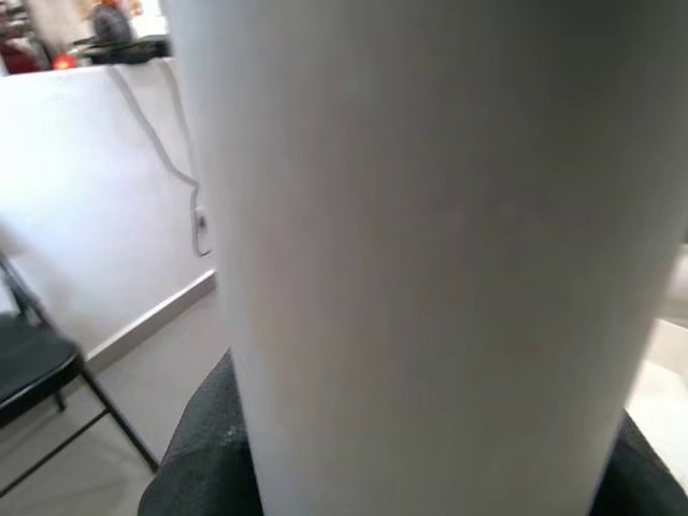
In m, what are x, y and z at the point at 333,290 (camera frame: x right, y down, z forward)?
(-0.002, 0.005, 0.058)

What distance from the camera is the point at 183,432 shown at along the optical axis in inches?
2.68

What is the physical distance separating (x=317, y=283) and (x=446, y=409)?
0.026 m

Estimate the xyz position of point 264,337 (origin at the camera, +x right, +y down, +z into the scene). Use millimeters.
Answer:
(-12, 12, 65)

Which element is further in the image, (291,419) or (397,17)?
(291,419)

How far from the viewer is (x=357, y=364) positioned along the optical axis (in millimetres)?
61

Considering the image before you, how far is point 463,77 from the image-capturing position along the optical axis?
0.158 feet

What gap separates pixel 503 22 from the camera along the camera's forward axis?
4.7 centimetres

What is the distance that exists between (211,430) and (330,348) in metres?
0.024

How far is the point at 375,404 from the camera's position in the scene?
0.207ft

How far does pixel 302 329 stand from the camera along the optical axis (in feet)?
0.202

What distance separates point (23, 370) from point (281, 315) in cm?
93.5

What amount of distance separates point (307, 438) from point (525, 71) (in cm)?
5.9

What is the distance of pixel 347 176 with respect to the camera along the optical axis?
0.053 m

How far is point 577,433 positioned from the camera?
0.205 feet

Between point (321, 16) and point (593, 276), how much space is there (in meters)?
0.045

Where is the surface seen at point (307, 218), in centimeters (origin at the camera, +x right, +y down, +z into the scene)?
(-0.5, -0.5, 5.6)

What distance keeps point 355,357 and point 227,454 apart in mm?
24

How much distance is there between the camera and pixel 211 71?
0.055 meters
